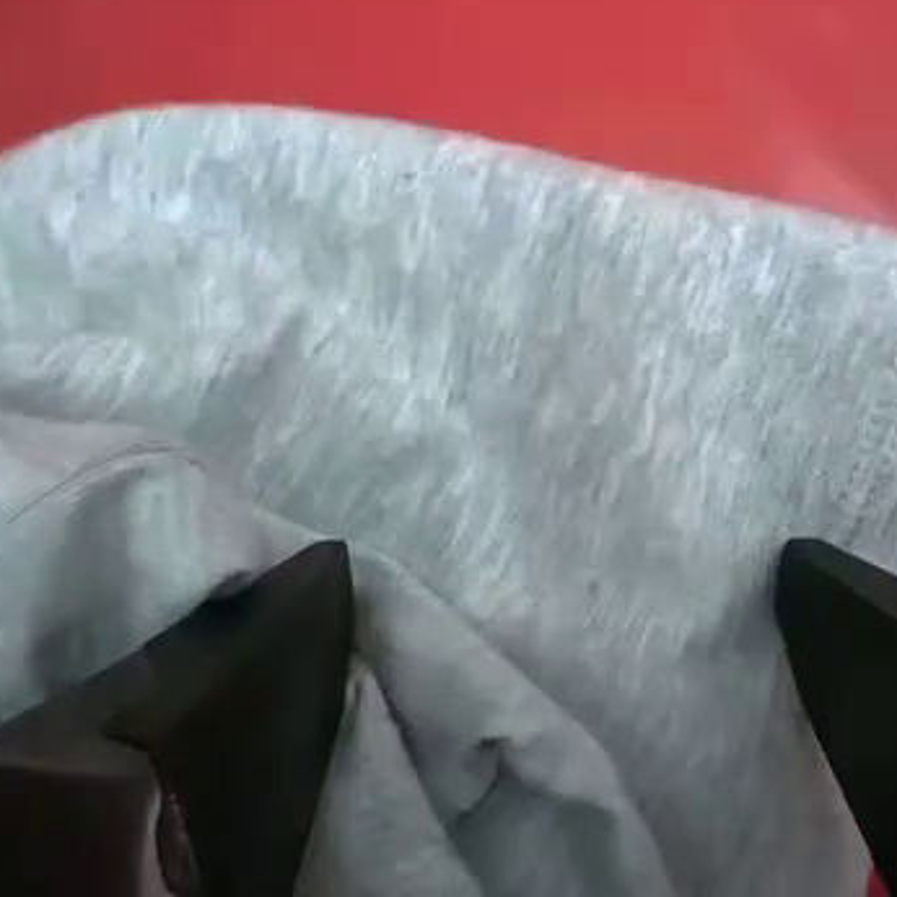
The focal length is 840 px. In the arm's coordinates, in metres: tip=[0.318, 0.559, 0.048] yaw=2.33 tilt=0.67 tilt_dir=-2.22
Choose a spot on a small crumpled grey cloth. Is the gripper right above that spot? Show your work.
Small crumpled grey cloth: pixel (426, 431)
Where the gripper would land: (565, 587)
Gap right in the picture ≈ -0.018 m
Gap up in the picture ≈ 0.021 m
Picture right, in the arm's axes = (cos(yaw), sin(yaw)) = (cos(2.33), sin(2.33)) = (-0.688, 0.725)
Picture up, in the arm's axes = (-sin(yaw), cos(yaw)) = (-0.725, -0.688)
Move = gap right × picture right + gap up × picture up = -0.018 × (-0.688, 0.725) + 0.021 × (-0.725, -0.688) = (-0.003, -0.027) m
New position = tip + move = (0.318, 0.559) + (-0.003, -0.027) = (0.315, 0.532) m
Distance to move = √((-0.003)² + (-0.027)²) = 0.027 m
Lined up (within 0.02 m)? 0.027 ≥ 0.02, so no
